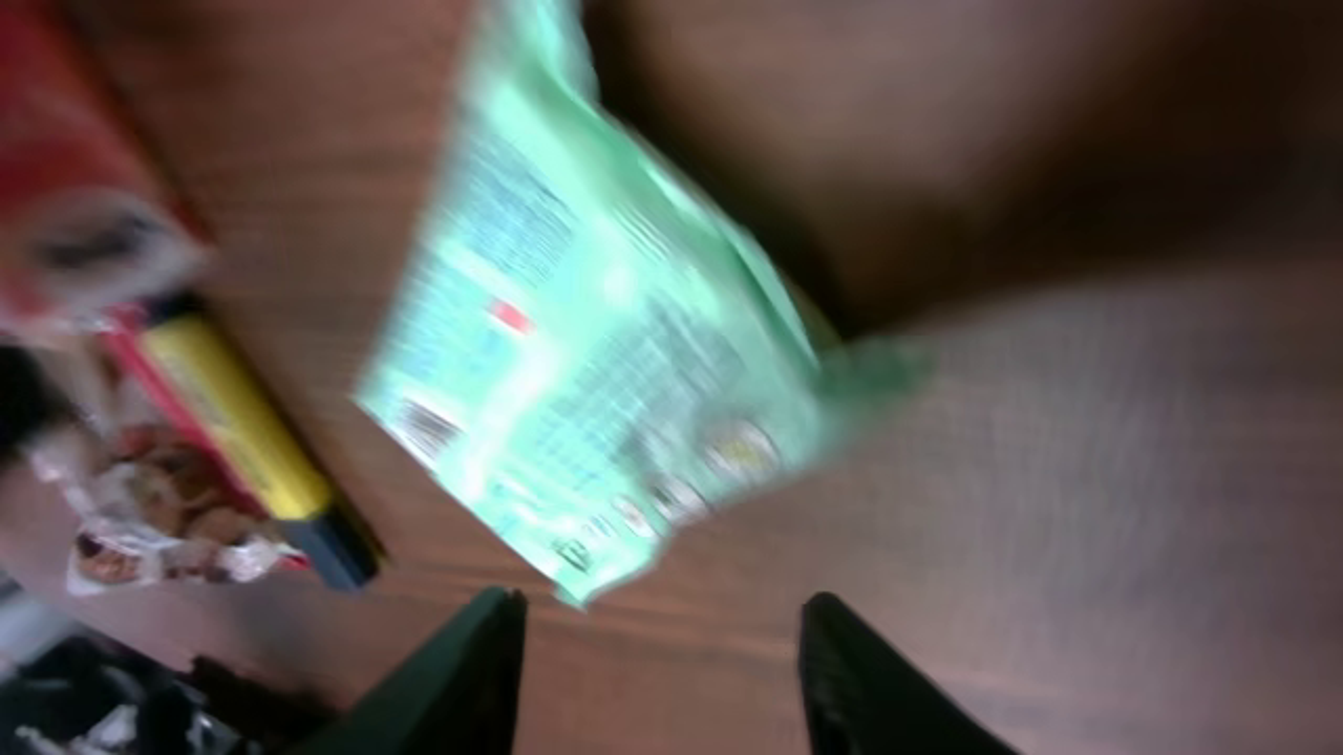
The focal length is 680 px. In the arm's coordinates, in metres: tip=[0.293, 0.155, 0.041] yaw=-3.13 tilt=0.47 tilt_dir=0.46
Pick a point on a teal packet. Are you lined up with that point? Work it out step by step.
Teal packet: pixel (613, 380)
Going straight down, the gripper lands at: (734, 496)
Offset right in the image ≈ -0.023 m
Offset up in the image ≈ 0.017 m
Image right, in the arm's axes = (cos(yaw), sin(yaw)) = (cos(-3.13), sin(-3.13)) = (-1.000, -0.012)
Image up, in the arm's axes = (-sin(yaw), cos(yaw)) = (0.012, -1.000)
Move = offset right × image right + offset up × image up = -0.023 × (-1.000, -0.012) + 0.017 × (0.012, -1.000) = (0.023, -0.017) m
Goal = tip + move = (0.293, 0.155) + (0.023, -0.017) = (0.316, 0.138) m
Length of the move = √(0.023² + (-0.017)²) = 0.029 m
Lined up (within 0.02 m)? 0.029 ≥ 0.02, so no
